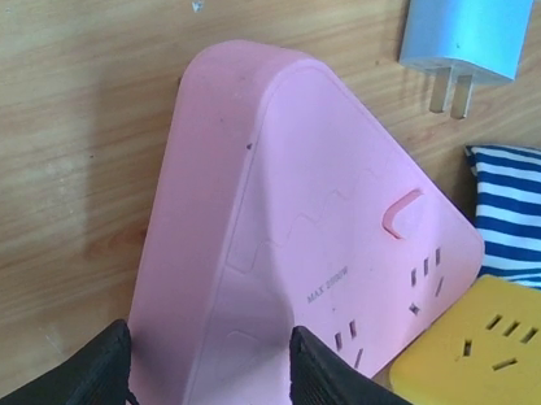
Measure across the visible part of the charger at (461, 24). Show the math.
Actual span ≈ 4.1 cm
Opposite edges: (408, 13), (523, 37)
Span in the image = √((523 - 408)² + (37 - 13)²) = 117 px
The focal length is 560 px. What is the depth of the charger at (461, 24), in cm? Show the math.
Distance = focal length × actual span / span in the image = 560 × 4.1 / 117 = 19.6 cm
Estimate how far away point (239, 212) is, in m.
0.127
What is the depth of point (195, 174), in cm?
13.2
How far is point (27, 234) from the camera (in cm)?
14.7
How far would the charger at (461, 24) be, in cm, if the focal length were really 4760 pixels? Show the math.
Distance = focal length × actual span / span in the image = 4760 × 4.1 / 117 = 166.8 cm
